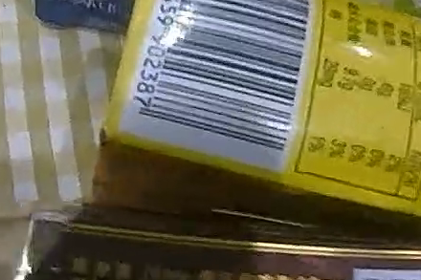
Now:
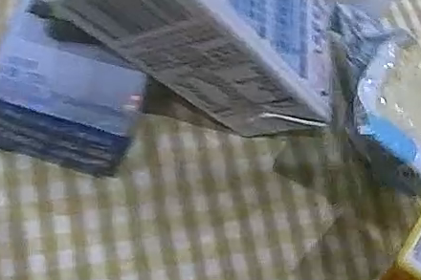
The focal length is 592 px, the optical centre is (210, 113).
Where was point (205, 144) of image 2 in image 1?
hidden
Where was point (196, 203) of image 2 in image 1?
hidden
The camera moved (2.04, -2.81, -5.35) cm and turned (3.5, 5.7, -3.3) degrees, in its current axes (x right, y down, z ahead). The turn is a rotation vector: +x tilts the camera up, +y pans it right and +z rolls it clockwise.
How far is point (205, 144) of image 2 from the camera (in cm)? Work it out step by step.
In image 1: hidden, so can't triangulate
Depth ≈ 21.9 cm
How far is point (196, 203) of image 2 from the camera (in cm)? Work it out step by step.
In image 1: hidden, so can't triangulate
Depth ≈ 20.9 cm
